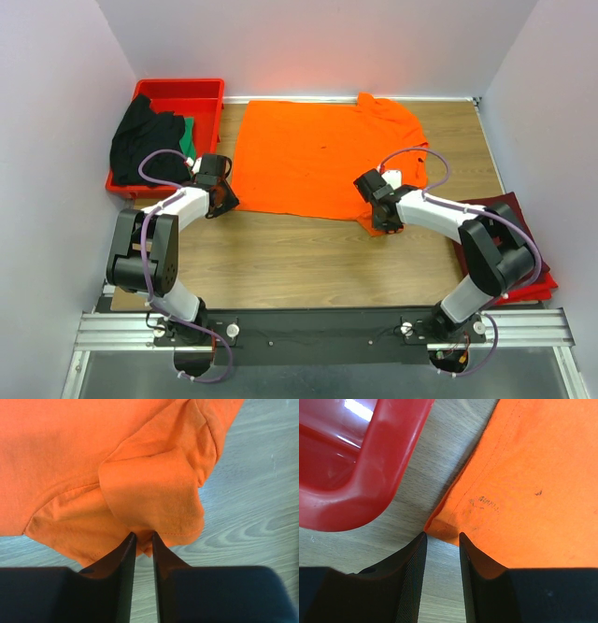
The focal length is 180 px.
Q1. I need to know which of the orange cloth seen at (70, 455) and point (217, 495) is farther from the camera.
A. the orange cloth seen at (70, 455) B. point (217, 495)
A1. B.

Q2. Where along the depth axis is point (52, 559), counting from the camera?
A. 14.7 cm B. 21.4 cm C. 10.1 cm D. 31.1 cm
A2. A.

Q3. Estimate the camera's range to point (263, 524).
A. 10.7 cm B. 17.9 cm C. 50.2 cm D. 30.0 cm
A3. B.

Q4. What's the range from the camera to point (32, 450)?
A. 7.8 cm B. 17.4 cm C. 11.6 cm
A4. C.

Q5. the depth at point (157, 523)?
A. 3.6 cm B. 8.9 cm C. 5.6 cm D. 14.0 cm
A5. D.

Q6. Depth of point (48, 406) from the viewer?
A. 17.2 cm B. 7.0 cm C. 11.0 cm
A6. C.

